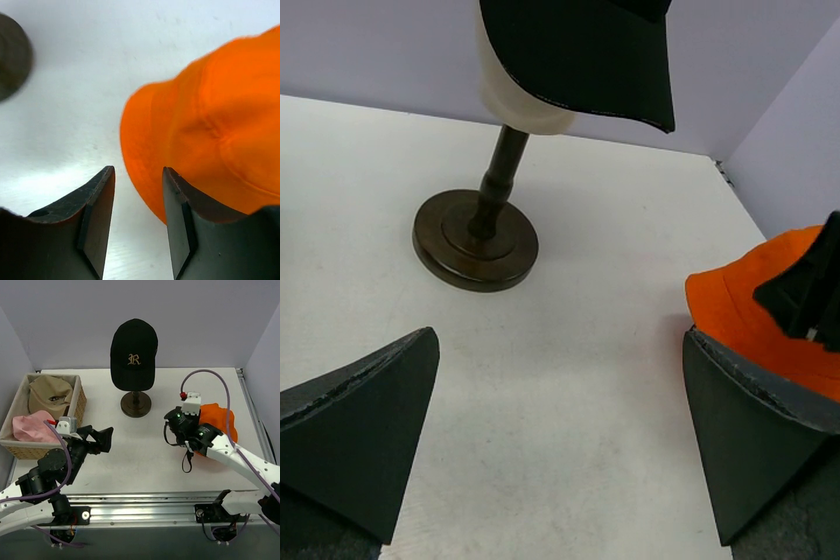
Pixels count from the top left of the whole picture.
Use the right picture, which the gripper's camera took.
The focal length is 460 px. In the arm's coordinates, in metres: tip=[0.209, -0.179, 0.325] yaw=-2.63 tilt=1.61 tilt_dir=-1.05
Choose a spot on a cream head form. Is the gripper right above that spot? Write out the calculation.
Cream head form: pixel (512, 107)
Where the gripper would land: (421, 543)
Offset right in the picture: about -0.026 m (measured in the arm's xy plane; from this camera angle, the point appears right of the landing spot)
Offset up in the picture: about 0.223 m
Picture right, in the arm's axes = (cos(yaw), sin(yaw)) = (cos(-2.63), sin(-2.63)) = (-0.872, -0.490)
Picture up, in the arm's axes = (-sin(yaw), cos(yaw)) = (0.490, -0.872)
Move = offset right * picture right + offset up * picture up = -0.026 * (-0.872, -0.490) + 0.223 * (0.490, -0.872) = (0.132, -0.182) m
Goal = tip + move = (0.209, -0.179) + (0.132, -0.182) = (0.341, -0.361) m
Length of the move = sqrt(0.132^2 + (-0.182)^2) = 0.225 m
Lined up (within 0.02 m)? 0.225 >= 0.02, so no
